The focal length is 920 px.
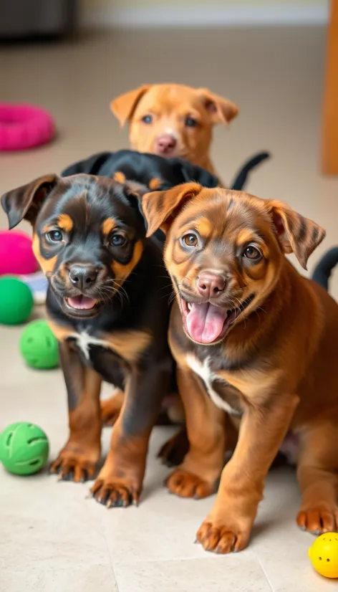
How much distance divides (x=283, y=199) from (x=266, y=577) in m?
3.25

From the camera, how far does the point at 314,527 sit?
8.63 feet

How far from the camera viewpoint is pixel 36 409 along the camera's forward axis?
3.29 meters

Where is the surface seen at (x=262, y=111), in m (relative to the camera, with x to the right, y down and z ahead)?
(0.73, -1.44, 7.21)

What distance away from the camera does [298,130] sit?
22.3 ft

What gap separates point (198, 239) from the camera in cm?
238

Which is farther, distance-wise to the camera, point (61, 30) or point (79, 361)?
point (61, 30)

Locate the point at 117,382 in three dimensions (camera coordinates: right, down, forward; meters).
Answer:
(-0.16, 0.26, 2.79)

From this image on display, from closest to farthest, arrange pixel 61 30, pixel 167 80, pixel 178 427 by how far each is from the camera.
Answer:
pixel 178 427 → pixel 167 80 → pixel 61 30

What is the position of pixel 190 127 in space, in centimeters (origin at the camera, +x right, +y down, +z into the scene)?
(10, -76, 415)

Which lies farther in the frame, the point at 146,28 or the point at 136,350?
the point at 146,28

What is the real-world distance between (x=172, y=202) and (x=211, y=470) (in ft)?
2.89

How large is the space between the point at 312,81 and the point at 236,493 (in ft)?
20.2

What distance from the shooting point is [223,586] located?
2447mm

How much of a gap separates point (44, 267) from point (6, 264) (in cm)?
171

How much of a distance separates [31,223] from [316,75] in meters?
6.06

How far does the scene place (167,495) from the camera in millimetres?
2840

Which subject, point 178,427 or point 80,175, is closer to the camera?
point 80,175

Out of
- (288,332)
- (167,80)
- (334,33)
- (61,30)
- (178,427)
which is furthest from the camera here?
(61,30)

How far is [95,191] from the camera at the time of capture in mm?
2549

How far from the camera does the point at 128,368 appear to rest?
2689 millimetres

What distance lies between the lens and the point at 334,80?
5.68 m

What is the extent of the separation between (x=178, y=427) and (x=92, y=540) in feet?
2.34
